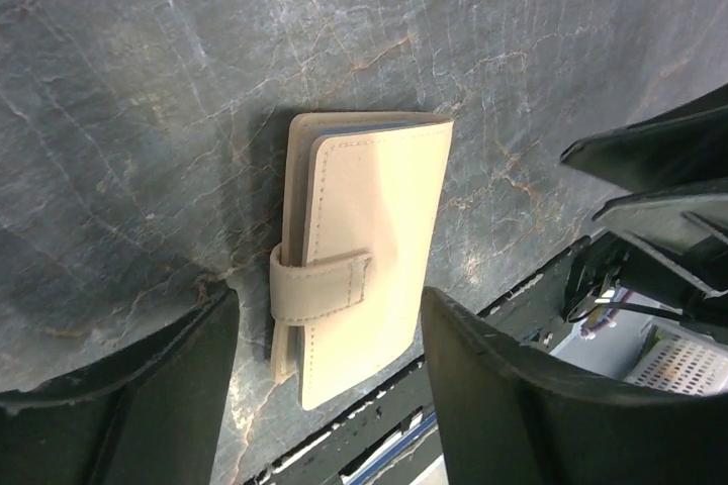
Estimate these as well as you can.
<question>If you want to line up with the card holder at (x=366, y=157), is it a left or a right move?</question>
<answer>Right</answer>
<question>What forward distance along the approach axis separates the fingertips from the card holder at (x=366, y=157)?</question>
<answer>About 1.1 inches</answer>
